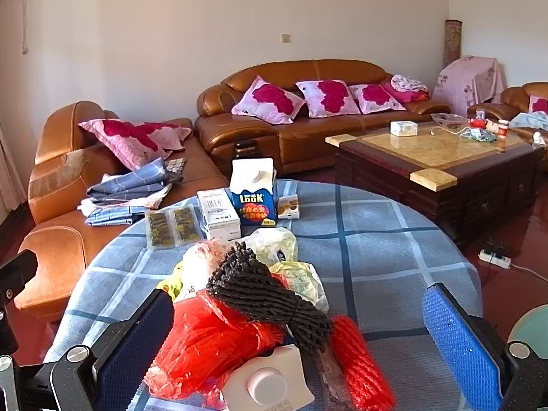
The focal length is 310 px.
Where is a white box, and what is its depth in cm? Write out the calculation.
Location: (219, 214)
Endpoints: (203, 219), (235, 211)
Apparent size = sqrt((235 - 203)^2 + (219 - 211)^2) = 33 px
Actual size: about 5.5 cm
Distance from the camera = focal length * actual size / apparent size = 310 * 5.5 / 33 = 51.7 cm
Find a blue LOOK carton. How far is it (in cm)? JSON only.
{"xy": [255, 194], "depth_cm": 50.5}
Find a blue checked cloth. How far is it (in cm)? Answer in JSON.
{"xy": [398, 238], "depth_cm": 44.5}
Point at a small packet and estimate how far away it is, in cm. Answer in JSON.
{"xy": [289, 206], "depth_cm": 54.1}
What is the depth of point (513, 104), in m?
2.578
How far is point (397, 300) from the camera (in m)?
0.336
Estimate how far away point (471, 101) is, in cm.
289.1
